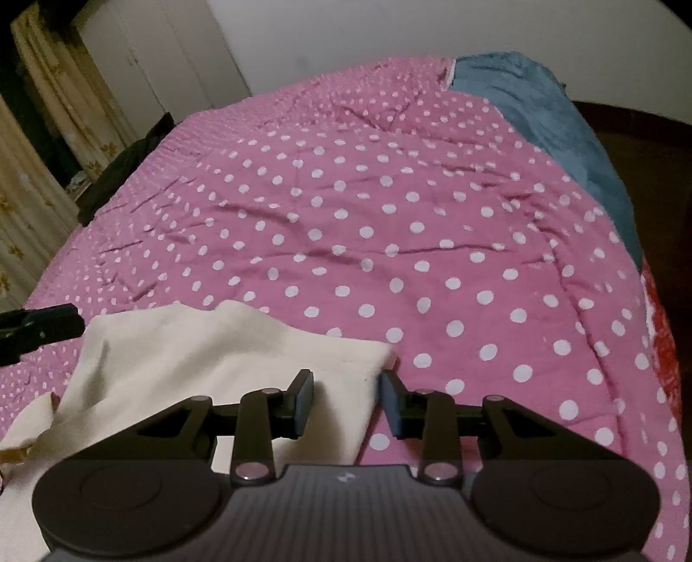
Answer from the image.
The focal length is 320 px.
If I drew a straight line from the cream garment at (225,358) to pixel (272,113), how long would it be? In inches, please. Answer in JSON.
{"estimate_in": 27.8}
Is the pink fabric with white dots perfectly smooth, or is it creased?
The pink fabric is creased in several places.
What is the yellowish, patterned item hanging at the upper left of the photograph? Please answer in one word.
Curtain
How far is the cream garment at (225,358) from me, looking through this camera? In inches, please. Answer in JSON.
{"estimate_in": 7.5}
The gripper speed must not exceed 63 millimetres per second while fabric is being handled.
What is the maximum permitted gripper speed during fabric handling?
The maximum permitted gripper speed is 63 millimetres per second.
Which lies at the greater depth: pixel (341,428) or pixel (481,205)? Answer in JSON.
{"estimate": "pixel (481,205)"}
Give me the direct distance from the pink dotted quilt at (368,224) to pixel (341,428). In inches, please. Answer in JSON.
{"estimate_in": 5.6}
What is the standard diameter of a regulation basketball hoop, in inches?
18 inches
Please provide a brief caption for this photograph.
Cream fabric on a polka-dot bedspread
